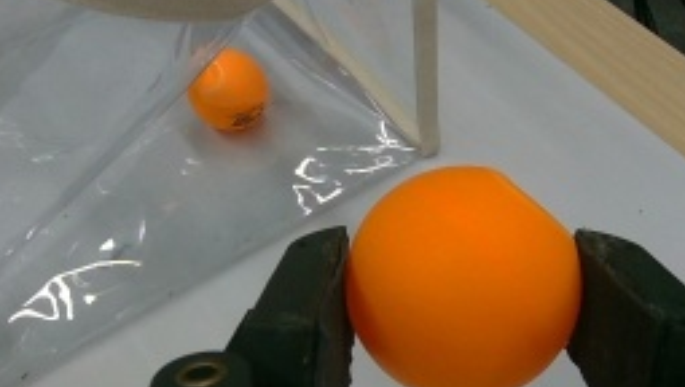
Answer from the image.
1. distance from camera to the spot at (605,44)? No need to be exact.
39 cm
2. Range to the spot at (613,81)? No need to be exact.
37 cm
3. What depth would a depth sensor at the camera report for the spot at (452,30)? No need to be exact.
37 cm
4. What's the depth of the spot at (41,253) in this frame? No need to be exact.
28 cm
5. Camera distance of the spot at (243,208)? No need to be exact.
29 cm
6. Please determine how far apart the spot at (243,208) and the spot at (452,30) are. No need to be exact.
18 cm
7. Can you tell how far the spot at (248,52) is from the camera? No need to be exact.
36 cm
